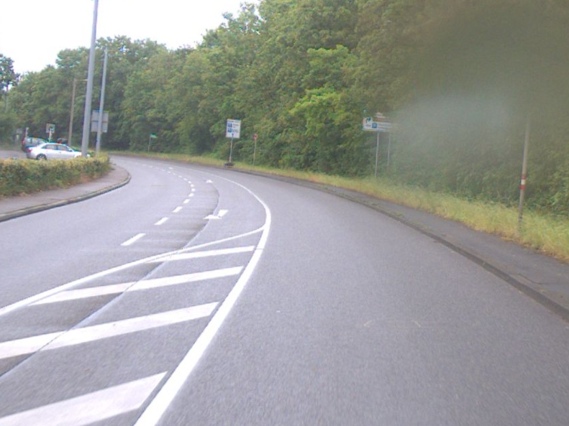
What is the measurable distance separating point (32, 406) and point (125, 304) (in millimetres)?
4689

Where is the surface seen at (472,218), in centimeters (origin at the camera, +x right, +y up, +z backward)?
(447, -11, -2740)

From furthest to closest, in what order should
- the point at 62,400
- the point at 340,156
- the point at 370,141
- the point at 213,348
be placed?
the point at 340,156
the point at 370,141
the point at 213,348
the point at 62,400

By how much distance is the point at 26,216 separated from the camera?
27.2 m

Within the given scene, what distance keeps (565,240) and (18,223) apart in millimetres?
11878

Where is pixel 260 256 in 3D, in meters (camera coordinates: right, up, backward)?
(-0.36, -0.65, -18.28)

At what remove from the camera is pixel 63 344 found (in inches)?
381

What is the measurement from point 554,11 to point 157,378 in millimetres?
24578

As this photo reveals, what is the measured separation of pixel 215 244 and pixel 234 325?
9.73 m

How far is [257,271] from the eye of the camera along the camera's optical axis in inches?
634

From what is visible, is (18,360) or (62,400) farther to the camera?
(18,360)

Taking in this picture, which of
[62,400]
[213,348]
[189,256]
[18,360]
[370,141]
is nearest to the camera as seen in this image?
[62,400]

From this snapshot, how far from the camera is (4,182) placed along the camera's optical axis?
3253 centimetres

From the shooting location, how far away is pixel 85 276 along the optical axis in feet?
48.6

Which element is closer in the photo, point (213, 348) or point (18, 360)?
point (18, 360)

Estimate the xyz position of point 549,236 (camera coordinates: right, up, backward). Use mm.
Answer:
(4395, -379, -18975)

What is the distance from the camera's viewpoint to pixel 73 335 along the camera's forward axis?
33.5ft

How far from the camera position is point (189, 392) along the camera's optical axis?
306 inches

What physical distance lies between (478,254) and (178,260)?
15.2ft

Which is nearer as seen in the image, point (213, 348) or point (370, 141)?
point (213, 348)

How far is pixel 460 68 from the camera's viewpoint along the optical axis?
35914mm

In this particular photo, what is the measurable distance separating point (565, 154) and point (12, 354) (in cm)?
1770

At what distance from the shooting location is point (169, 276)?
1547 cm
